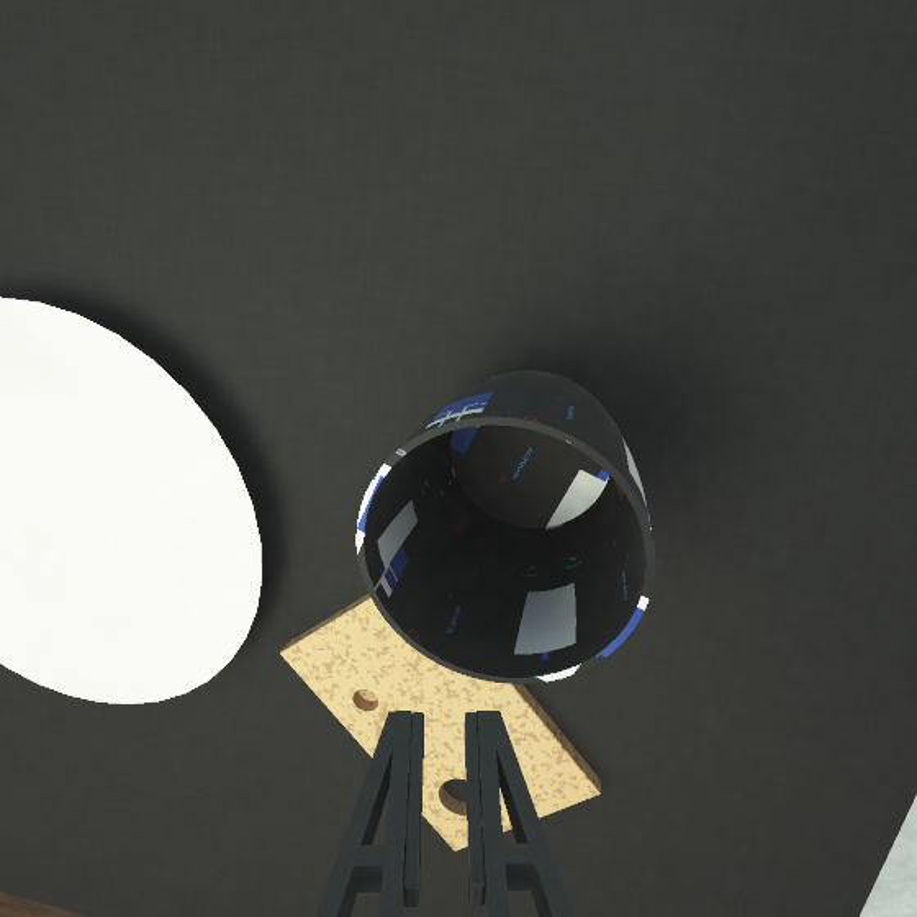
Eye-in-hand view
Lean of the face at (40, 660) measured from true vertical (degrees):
75
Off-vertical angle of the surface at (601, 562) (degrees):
5
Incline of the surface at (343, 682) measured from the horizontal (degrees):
0
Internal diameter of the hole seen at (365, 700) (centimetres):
1.3
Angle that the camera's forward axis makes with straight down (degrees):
24
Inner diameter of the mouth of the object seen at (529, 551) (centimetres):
7.9
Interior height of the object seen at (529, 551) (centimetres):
8.4
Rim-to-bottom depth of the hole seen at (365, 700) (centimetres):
0.7
